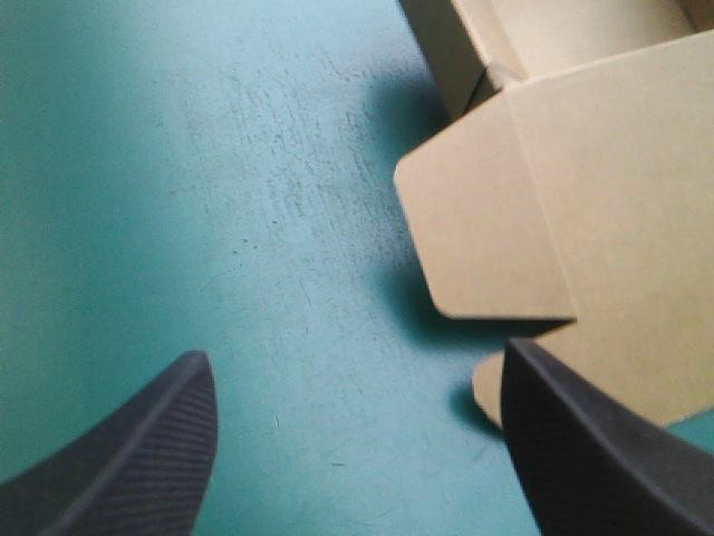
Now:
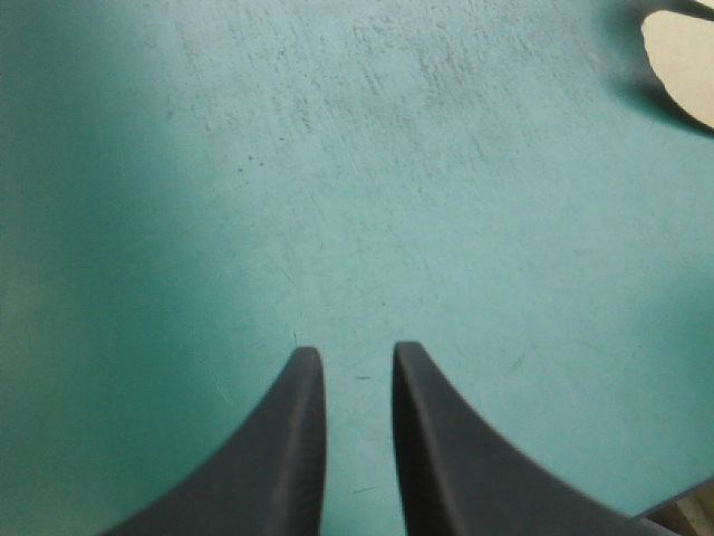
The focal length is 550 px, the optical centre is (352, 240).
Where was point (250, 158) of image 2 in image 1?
[244, 240]
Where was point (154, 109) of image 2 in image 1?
[157, 189]
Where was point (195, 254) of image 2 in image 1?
[189, 335]
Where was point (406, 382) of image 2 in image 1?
on the gripper
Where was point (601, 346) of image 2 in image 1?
hidden
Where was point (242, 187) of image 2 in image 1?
[236, 269]
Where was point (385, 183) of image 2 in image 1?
[368, 271]
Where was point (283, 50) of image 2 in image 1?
[281, 134]
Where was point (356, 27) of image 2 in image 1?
[349, 113]
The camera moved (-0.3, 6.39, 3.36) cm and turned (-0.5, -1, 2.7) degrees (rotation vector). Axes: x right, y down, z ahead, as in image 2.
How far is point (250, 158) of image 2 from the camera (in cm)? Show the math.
Same point in image 1: (244, 240)
Lens distortion: small
Without the rotation = (244, 240) rotated by (0.5, 1, -2.7) degrees = (254, 240)
Disparity in y = 240 − 158 = 82 px
Pixels from centre = 240 − 240 = 0 px
Depth = (focal length × move down − pixels from centre × move ahead) ÷ disparity = (550 × 6.39 − 0 × 3.36) ÷ 82 = (3514.5 − 0) ÷ 82 = 3514.5 ÷ 82 = 42.9 cm
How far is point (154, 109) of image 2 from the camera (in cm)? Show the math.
Same point in image 1: (157, 189)
Lens distortion: small
Without the rotation = (157, 189) rotated by (0.5, 1, -2.7) degrees = (165, 193)
Disparity in y = 193 − 109 = 84 px
Pixels from centre = 193 − 240 = -47 px
Depth = (focal length × move down − pixels from centre × move ahead) ÷ disparity = (550 × 6.39 − (-47) × 3.36) ÷ 84 = (3514.5 − (-157.92)) ÷ 84 = 3672.42 ÷ 84 = 43.7 cm
